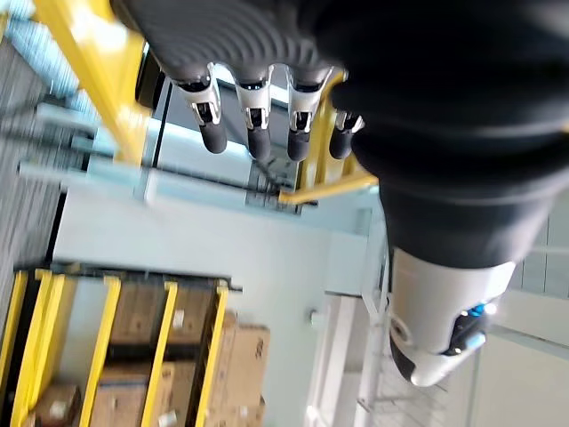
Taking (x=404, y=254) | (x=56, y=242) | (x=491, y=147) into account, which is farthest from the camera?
(x=56, y=242)

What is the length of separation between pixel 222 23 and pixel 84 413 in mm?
2297

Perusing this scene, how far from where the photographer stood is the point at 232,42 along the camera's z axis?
0.073 meters

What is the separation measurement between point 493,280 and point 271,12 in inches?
3.20

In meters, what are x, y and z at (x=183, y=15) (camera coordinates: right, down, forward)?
(-0.027, -0.051, 0.067)

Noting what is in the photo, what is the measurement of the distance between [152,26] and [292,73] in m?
0.044

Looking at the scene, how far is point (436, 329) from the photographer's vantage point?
76 mm

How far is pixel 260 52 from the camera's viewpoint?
0.074m

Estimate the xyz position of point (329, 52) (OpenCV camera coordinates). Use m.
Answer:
(0.008, -0.038, 0.060)

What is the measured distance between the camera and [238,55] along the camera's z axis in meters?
0.078

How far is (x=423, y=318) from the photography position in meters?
0.075

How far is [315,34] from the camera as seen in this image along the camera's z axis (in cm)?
6.0

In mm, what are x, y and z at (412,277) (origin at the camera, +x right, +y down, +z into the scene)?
(31, 15, 70)

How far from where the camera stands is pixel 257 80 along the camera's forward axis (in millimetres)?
99

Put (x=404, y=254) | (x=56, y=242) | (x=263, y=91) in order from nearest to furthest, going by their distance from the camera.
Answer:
1. (x=404, y=254)
2. (x=263, y=91)
3. (x=56, y=242)

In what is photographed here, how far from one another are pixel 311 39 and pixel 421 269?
2.48 inches

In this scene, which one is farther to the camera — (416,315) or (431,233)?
(416,315)

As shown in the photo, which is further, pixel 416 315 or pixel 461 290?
pixel 416 315

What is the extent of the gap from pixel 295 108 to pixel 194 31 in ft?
0.213

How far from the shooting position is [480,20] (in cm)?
4.0

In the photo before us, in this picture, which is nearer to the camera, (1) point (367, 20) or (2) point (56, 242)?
(1) point (367, 20)

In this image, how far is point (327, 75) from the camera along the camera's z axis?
0.307 feet
